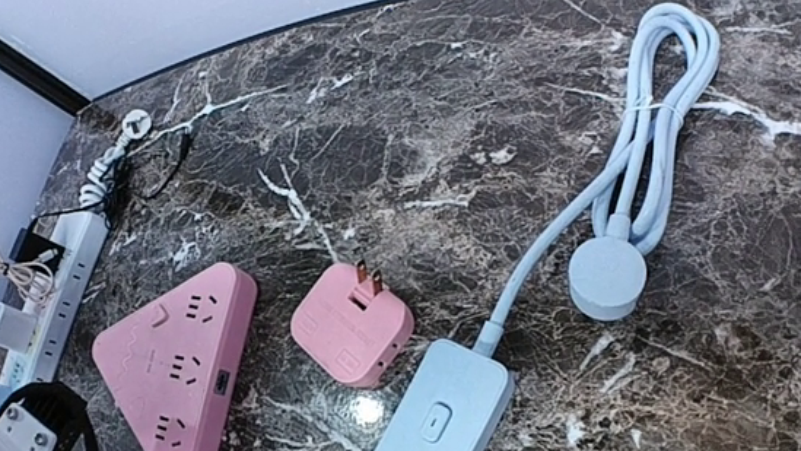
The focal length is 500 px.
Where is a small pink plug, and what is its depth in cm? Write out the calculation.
Pixel: (350, 324)
Edge pixels: (323, 366), (381, 282)
Span in the image = √((381 − 323)² + (366 − 282)²) = 102 px
True span ≈ 5.7 cm
Distance = focal length × true span ÷ span in the image = 500 × 5.7 ÷ 102 = 27.9 cm
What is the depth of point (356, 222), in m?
0.323
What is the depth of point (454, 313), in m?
0.268
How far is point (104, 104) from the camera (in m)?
0.630
